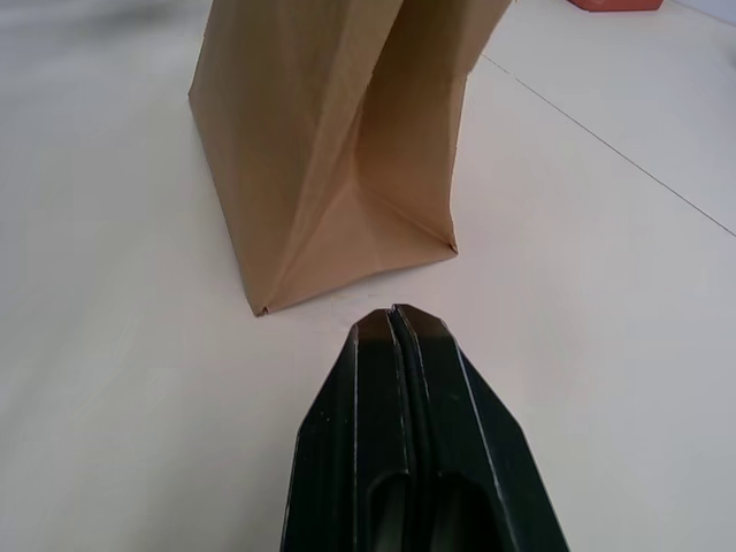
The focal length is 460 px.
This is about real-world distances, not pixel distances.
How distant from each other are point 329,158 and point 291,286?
70mm

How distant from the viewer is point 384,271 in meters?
0.215

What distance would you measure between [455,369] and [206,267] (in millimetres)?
168

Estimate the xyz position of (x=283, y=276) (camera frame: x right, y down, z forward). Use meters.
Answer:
(-0.033, 0.001, 0.192)

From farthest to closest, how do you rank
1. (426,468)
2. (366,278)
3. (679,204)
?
(679,204)
(366,278)
(426,468)

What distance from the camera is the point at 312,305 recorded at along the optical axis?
0.650 feet

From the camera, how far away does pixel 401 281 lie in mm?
215

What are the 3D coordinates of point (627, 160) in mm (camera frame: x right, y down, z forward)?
(193, -83, 327)

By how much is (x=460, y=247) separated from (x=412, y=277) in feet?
0.116

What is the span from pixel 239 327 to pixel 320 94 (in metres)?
0.103

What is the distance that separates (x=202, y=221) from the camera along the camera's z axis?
0.758 ft

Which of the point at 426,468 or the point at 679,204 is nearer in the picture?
the point at 426,468

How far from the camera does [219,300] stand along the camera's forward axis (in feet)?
0.655

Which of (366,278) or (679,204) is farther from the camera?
(679,204)

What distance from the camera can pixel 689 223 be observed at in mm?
282

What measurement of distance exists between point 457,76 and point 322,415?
0.132m

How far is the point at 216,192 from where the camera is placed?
0.232 metres

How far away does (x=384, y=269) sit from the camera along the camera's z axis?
211 millimetres

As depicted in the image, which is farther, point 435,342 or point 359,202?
point 359,202

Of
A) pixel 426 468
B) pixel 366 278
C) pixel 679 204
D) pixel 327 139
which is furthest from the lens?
pixel 679 204

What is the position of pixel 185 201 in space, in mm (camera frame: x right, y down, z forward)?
(-94, -39, 242)

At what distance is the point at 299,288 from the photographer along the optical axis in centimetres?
19.6
